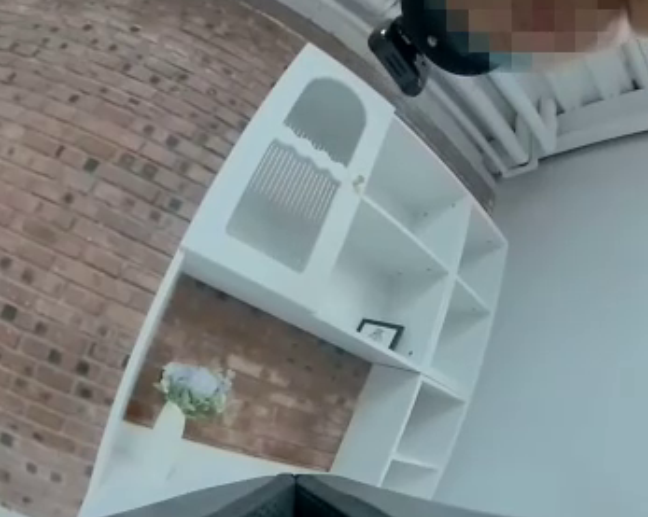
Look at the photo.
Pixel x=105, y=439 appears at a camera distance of 34 cm.
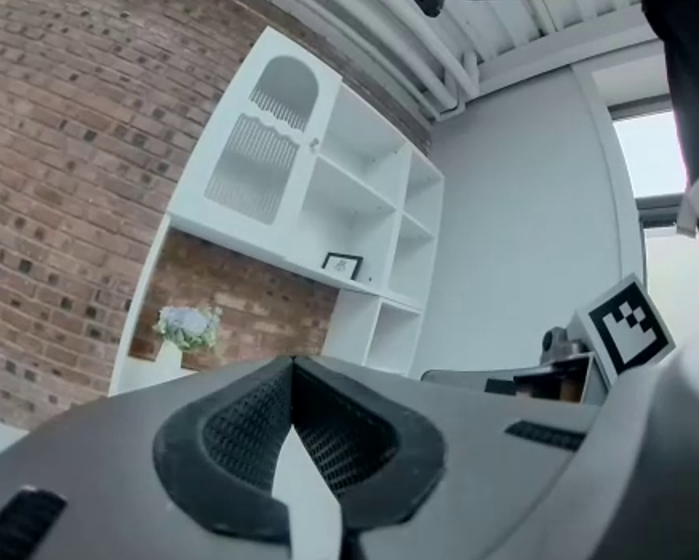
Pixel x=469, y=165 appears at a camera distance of 142 cm.
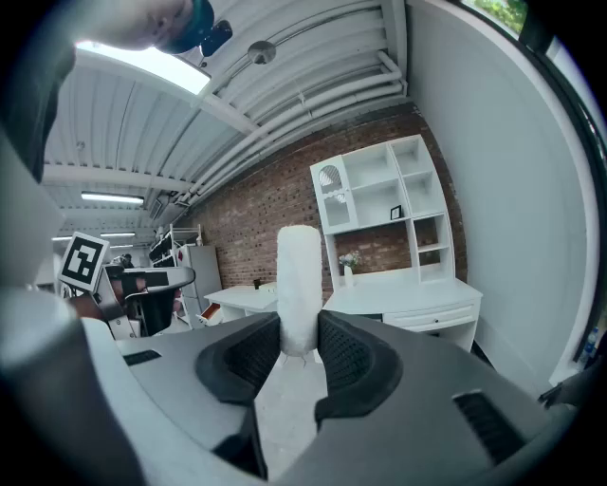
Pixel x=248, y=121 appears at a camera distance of 147 cm.
